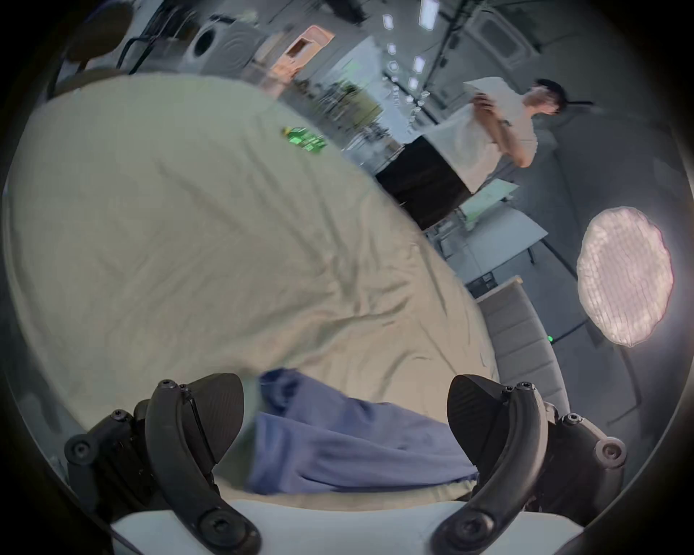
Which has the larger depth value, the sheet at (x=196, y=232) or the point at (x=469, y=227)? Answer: point at (x=469, y=227)
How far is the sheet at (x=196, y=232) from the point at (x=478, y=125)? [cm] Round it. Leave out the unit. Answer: 106
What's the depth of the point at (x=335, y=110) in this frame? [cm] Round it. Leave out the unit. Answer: 452
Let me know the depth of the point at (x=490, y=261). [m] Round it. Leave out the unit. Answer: 2.66
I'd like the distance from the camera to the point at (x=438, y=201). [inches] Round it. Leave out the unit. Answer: 35
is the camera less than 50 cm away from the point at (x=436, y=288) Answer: No
